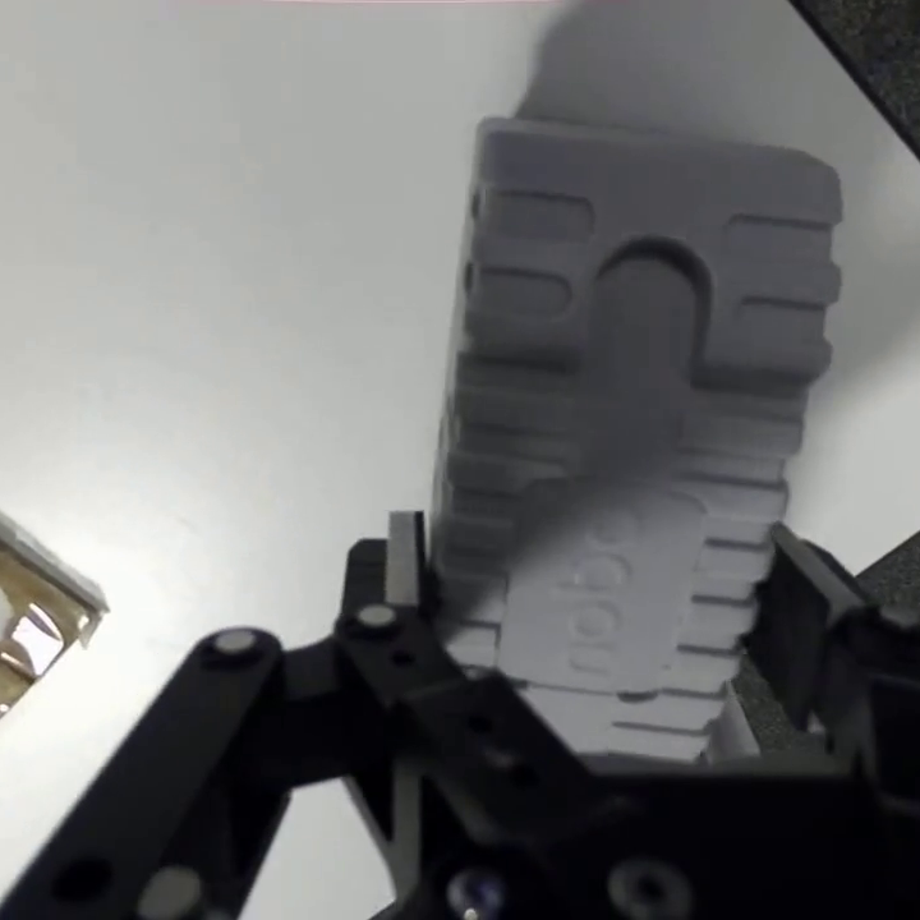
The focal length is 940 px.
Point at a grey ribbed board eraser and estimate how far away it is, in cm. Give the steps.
Pixel: (648, 285)
Edge pixels: (445, 421), (785, 463)
Apparent size = √((785 − 445)² + (463 − 421)²) = 343 px
Real size ≈ 5.2 cm
Depth = focal length × real size ÷ apparent size = 940 × 5.2 ÷ 343 = 14.3 cm
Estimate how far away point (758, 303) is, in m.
0.135
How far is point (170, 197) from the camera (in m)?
0.177
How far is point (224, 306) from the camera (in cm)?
18.5
